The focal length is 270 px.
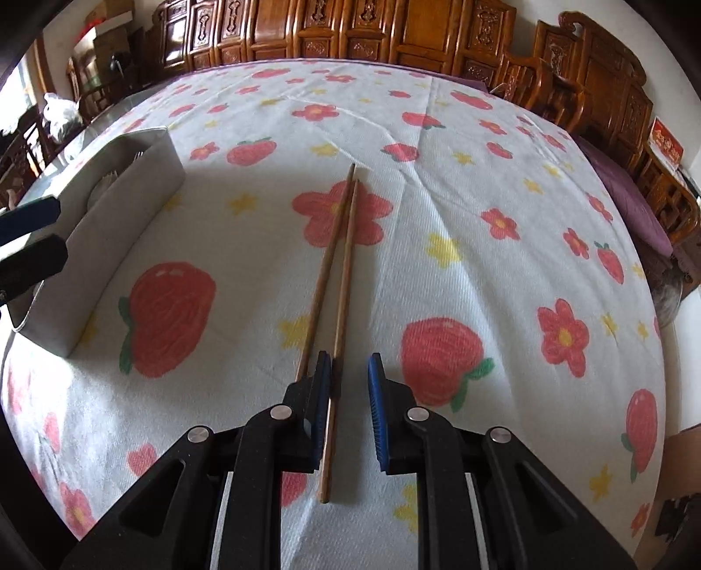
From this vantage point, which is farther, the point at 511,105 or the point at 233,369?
the point at 511,105

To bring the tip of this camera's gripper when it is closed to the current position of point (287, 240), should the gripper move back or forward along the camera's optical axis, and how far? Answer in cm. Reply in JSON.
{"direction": "forward", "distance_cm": 3.5}

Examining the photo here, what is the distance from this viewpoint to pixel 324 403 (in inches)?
3.60

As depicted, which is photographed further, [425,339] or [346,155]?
[346,155]

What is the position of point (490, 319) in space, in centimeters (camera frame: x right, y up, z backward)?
(8.3, -1.4, -14.3)

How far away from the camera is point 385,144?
0.226m

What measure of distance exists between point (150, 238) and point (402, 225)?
0.191 metres

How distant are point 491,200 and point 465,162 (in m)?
0.058

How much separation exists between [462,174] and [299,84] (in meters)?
0.311

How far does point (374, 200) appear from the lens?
0.185 meters

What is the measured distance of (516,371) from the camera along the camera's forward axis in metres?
0.128

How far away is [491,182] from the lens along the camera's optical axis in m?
0.209

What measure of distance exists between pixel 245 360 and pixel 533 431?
16.2cm

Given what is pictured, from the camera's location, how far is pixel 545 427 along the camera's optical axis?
0.362ft

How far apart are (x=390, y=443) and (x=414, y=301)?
0.296 feet

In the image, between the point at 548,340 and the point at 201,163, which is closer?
the point at 548,340

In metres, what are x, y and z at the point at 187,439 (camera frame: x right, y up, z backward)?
(-0.048, -0.043, -0.061)

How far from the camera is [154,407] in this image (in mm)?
110

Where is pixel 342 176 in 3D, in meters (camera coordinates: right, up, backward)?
(-0.005, 0.094, -0.198)

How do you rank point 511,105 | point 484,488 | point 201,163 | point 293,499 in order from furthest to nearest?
point 511,105 → point 201,163 → point 293,499 → point 484,488

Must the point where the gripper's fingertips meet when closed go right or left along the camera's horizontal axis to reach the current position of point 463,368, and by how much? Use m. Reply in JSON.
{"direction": "right", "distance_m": 0.059}

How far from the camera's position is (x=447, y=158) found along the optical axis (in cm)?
22.2

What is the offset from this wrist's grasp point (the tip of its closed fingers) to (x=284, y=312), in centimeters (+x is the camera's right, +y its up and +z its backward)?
(-3.6, 2.8, -1.2)

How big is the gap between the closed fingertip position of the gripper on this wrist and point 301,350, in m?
0.027

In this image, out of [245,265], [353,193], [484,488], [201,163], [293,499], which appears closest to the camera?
[484,488]

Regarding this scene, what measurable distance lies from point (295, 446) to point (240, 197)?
180mm

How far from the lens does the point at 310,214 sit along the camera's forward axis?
176 millimetres
